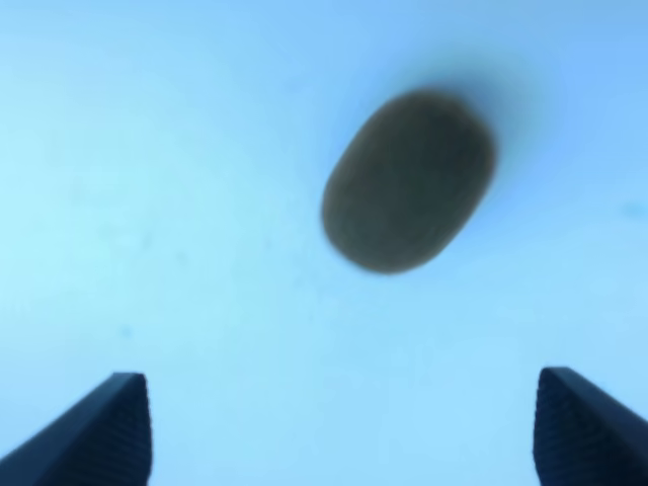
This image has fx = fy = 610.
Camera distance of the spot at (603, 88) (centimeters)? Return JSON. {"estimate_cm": 24}
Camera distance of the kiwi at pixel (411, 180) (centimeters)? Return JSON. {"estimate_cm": 22}
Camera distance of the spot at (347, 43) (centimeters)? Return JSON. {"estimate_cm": 25}
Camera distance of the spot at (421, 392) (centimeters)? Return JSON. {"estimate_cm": 29}
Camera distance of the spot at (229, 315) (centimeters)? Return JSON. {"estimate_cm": 29}
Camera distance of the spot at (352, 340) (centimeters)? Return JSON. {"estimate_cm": 28}
